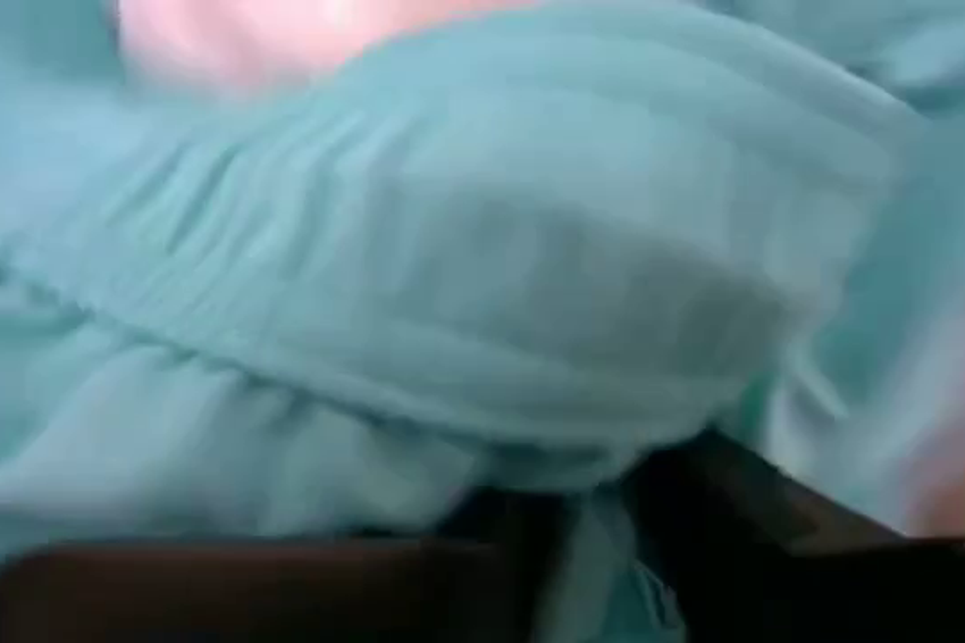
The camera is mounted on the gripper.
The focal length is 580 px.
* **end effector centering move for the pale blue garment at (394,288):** left: 31 mm; up: 32 mm
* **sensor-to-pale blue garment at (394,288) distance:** 85 mm
